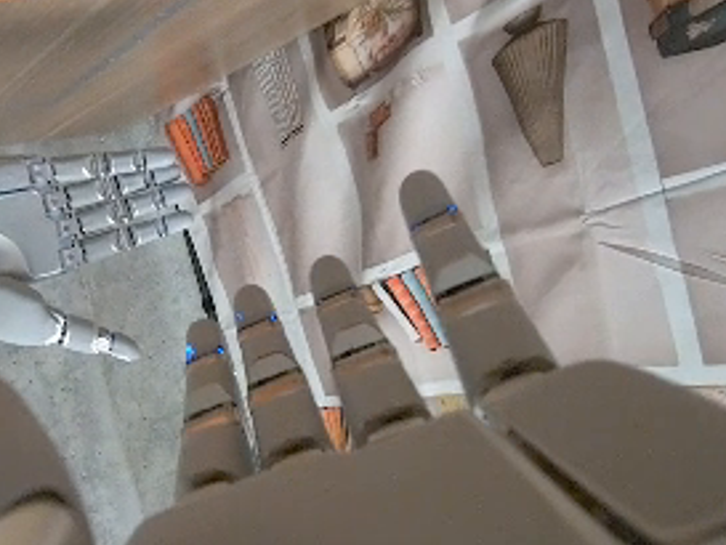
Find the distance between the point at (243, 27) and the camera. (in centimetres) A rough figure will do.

66cm.

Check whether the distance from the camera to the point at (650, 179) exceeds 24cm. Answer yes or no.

Yes.

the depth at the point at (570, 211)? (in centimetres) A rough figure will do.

64cm.

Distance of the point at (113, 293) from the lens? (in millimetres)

962mm.

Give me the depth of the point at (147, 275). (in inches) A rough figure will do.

40in.

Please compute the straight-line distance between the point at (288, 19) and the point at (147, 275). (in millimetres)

520mm.

